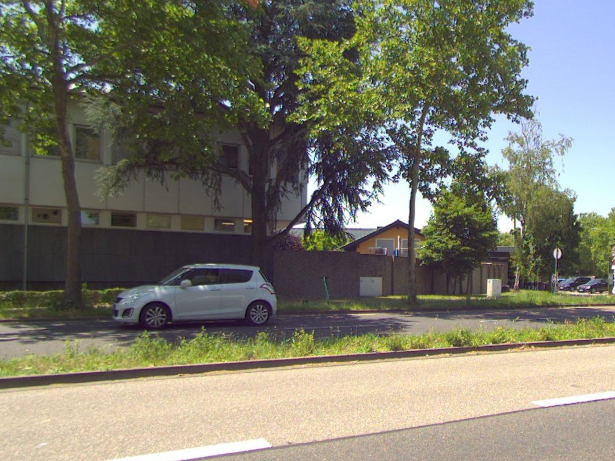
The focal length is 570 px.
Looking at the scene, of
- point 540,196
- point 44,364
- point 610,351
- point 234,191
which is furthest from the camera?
point 540,196

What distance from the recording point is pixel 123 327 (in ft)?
43.2

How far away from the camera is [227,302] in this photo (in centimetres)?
1414

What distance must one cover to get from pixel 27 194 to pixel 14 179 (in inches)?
27.8

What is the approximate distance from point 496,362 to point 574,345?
2773 mm

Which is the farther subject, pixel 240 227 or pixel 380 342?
pixel 240 227

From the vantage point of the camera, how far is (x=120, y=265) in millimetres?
26760

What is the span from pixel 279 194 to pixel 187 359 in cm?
2134

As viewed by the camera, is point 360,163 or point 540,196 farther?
point 540,196

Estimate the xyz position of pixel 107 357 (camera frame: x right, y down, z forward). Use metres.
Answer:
(-2.75, 1.70, 8.27)

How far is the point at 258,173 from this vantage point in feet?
86.1

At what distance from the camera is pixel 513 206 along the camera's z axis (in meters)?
42.1

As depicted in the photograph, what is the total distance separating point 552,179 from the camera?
39016mm

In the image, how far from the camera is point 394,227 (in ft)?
213

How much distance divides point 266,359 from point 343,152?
1419cm

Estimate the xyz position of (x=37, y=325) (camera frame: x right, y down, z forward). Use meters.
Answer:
(-5.82, 2.01, 13.20)

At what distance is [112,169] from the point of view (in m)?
23.4

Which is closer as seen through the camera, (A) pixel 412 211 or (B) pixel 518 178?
(A) pixel 412 211

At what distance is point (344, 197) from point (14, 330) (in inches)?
630

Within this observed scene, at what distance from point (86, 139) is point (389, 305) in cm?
1557

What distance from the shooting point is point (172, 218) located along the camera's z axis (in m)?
27.8

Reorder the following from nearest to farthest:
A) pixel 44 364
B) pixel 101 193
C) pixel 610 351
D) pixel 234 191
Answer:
pixel 44 364
pixel 610 351
pixel 101 193
pixel 234 191

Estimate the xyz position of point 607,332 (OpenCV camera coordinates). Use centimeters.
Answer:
(628, 206, 1124)
